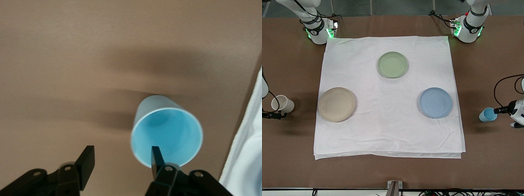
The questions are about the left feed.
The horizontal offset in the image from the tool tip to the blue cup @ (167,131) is 63 millimetres right.
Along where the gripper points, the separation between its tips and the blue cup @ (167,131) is 73 millimetres.
